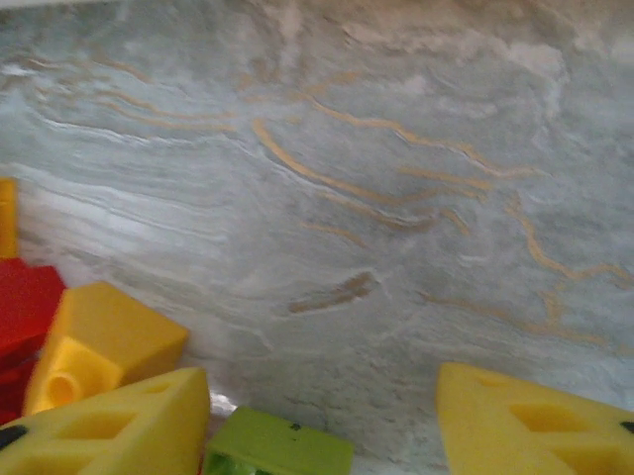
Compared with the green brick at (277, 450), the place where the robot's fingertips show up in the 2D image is higher.
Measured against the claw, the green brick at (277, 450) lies left.
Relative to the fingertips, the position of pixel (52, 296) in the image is higher.
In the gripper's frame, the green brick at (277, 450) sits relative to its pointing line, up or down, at 8 millimetres down.
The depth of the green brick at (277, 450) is 86 millimetres.
